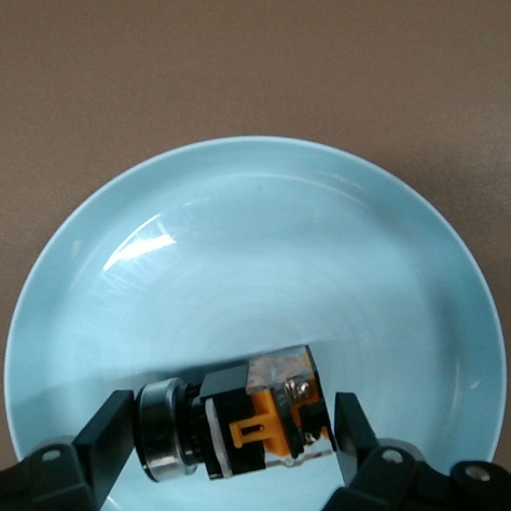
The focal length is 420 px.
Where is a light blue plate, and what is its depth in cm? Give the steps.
Pixel: (231, 248)
Edge pixels: (21, 292), (494, 309)
Apparent size = sqrt((494 - 21)**2 + (309 - 292)**2) = 473 px
Actual size ~ 17.3 cm
Distance = focal length * actual size / apparent size = 420 * 17.3 / 473 = 15.4 cm
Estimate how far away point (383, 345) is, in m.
0.168
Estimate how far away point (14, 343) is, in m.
0.151
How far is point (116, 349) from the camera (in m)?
0.167
